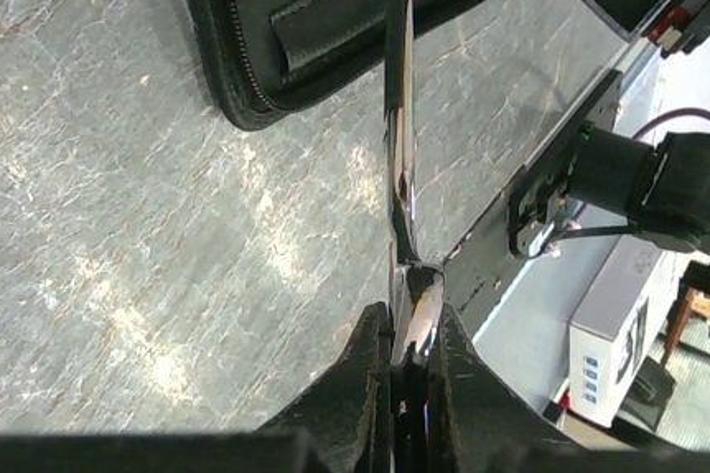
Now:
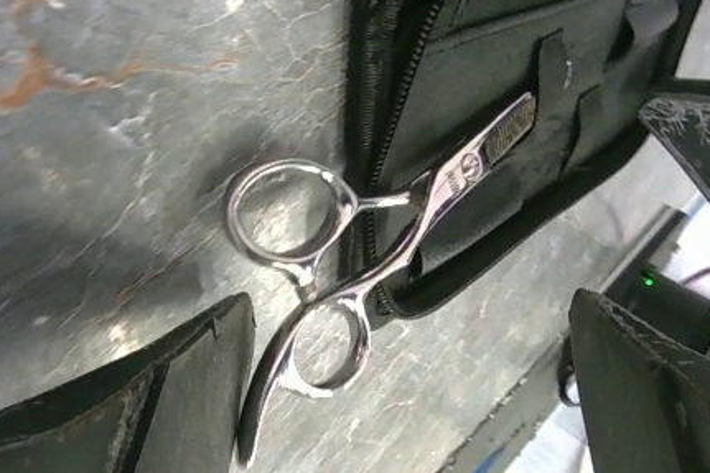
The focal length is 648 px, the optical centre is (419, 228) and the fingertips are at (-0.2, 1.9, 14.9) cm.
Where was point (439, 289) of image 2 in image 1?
[315, 87]
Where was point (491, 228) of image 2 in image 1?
[356, 32]
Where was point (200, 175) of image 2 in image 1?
out of view
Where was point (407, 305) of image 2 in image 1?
[285, 100]
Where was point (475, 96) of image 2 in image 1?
out of view
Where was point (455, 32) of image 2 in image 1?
out of view
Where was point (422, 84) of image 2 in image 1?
out of view
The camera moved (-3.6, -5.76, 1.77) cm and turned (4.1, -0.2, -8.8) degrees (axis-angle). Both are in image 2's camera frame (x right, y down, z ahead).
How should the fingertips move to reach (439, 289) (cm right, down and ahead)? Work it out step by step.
Same point in image 1: (315, 87)
Lens distortion: small
Corrected for the turn = (315, 87) rotated by (-4.1, 0.2, 8.8) degrees = (338, 121)
Shift in y = 121 - 289 = -168 px
Pixels from centre = 121 - 228 = -107 px
Depth = (focal length · move down - pixels from centre · move ahead) / shift = (648 · (-5.76) - (-107) · 1.77) / (-168) = (-3732.48 - (-189.39)) / (-168) = -3543.09 / (-168) = 21.1 cm
Right of the camera = (x - centre x) · depth / focal length = (439 - 419) · 21.1 / 648 = 0.7 cm
Down from the camera = (y - centre y) · depth / focal length = (289 - 228) · 21.1 / 648 = 2.0 cm
From the fingertips = (right, down, depth) - fingertips = (0.7, 2.0, 21.1) - (-0.2, 1.9, 14.9) = (0.9, 0.1, 6.2) cm
Between the fingers? no
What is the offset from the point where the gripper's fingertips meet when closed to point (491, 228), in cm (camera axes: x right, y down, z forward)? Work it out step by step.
Same point in image 1: (356, 32)
Lens distortion: small
Corrected for the turn = (356, 32) rotated by (-4.1, 0.2, 8.8) degrees = (386, 75)
Shift in y = 75 - 228 = -153 px
Pixels from centre = 75 - 228 = -153 px
Depth = (focal length · move down - pixels from centre · move ahead) / shift = (648 · (-5.76) - (-153) · 1.77) / (-153) = (-3732.48 - (-270.81)) / (-153) = -3461.67 / (-153) = 22.6 cm
Right of the camera = (x - centre x) · depth / focal length = (491 - 419) · 22.6 / 648 = 2.5 cm
Down from the camera = (y - centre y) · depth / focal length = (228 - 228) · 22.6 / 648 = 0.0 cm
From the fingertips = (right, down, depth) - fingertips = (2.5, 0.0, 22.6) - (-0.2, 1.9, 14.9) = (2.7, -1.9, 7.7) cm
Between the fingers? no
